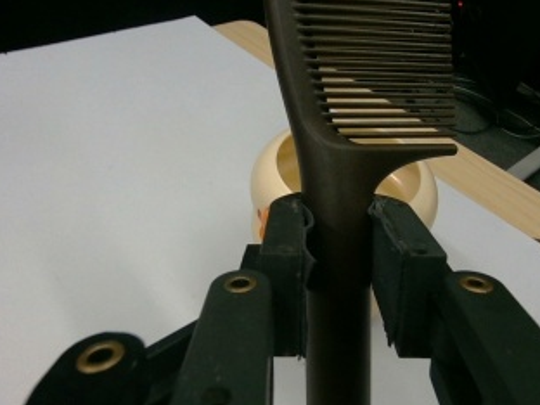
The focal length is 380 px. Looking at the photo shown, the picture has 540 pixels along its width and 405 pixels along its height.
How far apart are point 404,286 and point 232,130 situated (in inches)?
12.86

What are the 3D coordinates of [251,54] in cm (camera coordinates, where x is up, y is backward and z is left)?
(20.9, -53.6, 2.4)

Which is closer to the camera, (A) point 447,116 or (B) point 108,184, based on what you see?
(A) point 447,116

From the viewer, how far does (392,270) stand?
7.8 cm

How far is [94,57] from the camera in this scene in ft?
1.540

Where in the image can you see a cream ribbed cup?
(411, 187)

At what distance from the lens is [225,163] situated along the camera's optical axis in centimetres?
34.6

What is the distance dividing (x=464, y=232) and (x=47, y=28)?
3.241 ft

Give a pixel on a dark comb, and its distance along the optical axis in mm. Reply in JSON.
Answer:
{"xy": [347, 108], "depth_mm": 94}

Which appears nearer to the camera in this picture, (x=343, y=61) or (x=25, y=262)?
(x=343, y=61)

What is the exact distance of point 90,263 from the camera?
0.886ft

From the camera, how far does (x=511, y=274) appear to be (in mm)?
266

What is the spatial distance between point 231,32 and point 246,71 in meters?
0.158

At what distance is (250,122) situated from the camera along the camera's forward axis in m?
0.391

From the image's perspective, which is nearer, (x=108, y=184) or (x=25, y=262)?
(x=25, y=262)

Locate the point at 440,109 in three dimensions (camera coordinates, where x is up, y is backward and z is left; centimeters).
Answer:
(2.4, -9.5, -4.5)

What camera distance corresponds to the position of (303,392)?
8.37 inches

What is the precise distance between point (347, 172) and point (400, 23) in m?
0.042

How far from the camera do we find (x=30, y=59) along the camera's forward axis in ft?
1.505
